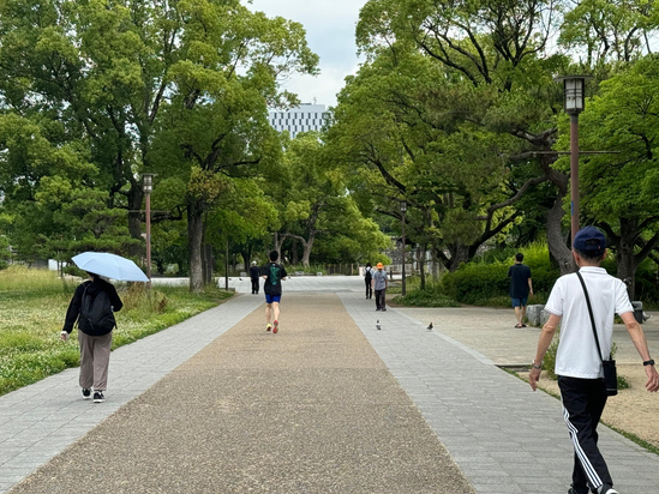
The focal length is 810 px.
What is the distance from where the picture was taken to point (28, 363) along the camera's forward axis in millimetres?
11485

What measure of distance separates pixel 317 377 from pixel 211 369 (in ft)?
5.51

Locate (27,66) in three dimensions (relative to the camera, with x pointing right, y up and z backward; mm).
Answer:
(-12306, 7350, -33015)

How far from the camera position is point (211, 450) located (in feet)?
20.9

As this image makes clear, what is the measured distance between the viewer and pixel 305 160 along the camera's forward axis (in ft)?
125

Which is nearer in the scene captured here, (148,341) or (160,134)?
(148,341)

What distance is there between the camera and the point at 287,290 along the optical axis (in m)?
44.5

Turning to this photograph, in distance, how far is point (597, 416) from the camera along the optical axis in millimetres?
4787

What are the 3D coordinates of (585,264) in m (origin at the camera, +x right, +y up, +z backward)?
(1.56, -0.11, -4.94)

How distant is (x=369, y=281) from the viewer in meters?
34.8

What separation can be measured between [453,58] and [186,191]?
12.1m

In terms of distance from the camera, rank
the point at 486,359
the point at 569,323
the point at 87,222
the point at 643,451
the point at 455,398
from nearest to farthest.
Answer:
the point at 569,323 < the point at 643,451 < the point at 455,398 < the point at 486,359 < the point at 87,222

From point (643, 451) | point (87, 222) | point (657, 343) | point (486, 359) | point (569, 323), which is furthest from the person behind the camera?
point (87, 222)

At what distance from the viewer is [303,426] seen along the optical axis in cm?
735

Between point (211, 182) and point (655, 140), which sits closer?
point (655, 140)

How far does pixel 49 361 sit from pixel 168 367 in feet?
5.58

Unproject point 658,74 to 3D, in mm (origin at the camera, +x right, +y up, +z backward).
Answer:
(7713, 4039, -18971)

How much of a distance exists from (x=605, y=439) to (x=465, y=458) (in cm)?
157

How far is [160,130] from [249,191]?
15.5 ft

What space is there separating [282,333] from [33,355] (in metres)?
6.27

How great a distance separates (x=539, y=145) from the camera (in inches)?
970

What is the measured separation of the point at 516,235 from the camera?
1757 inches

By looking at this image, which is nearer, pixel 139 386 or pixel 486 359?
pixel 139 386
